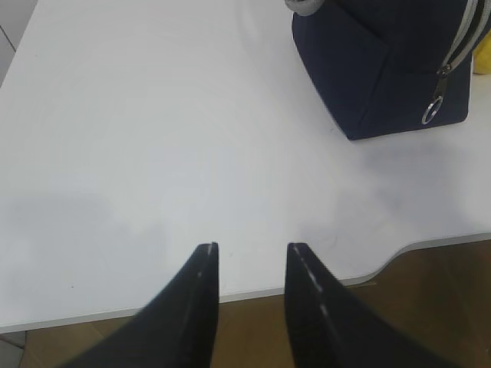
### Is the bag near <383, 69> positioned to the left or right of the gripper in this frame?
For the bag near <383, 69>, it's right.

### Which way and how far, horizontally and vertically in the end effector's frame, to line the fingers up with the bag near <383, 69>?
Move 12.0cm right and 3.9cm up.

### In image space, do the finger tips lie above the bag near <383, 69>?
No.

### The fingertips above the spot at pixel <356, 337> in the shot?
Yes.

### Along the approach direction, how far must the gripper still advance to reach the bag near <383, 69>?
Looks like 25.3cm.

